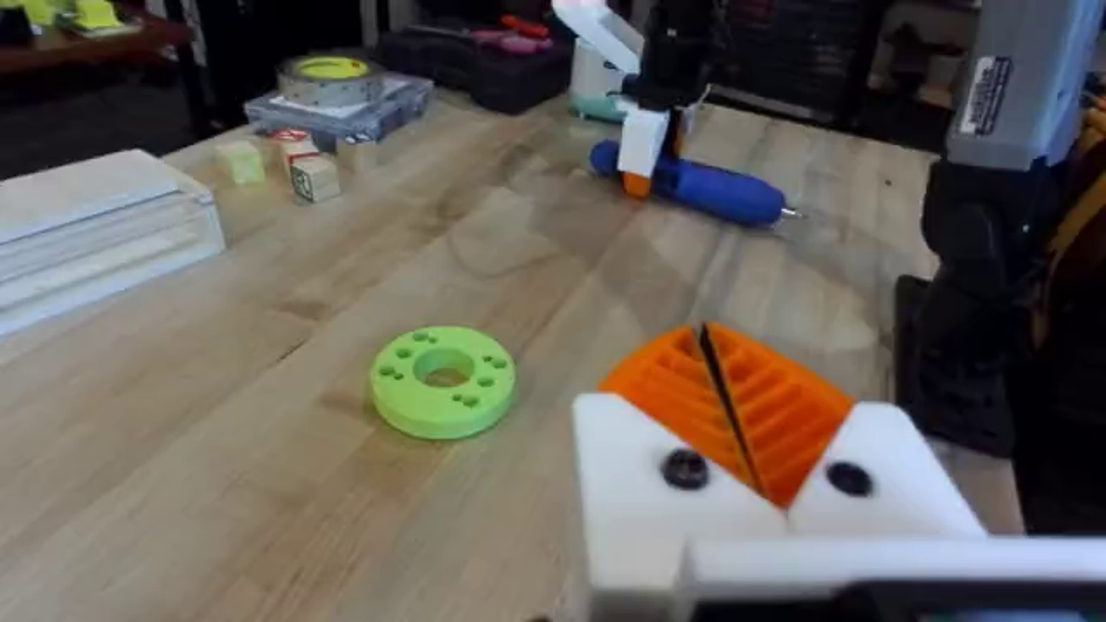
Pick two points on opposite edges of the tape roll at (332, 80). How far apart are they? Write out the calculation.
True size ≈ 10.5 cm
Opposite edges: (279, 81), (379, 81)
Size in pixels = 379 − 279 = 100 px
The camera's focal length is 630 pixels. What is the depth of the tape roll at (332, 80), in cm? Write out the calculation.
Distance = focal length × true size ÷ size in pixels = 630 × 10.5 ÷ 100 = 66.2 cm
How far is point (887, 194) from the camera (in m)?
0.72
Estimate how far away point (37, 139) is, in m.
2.48
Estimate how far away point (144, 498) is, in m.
0.32
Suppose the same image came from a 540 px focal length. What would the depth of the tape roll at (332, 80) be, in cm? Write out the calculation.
Distance = focal length × true size ÷ size in pixels = 540 × 10.5 ÷ 100 = 56.7 cm
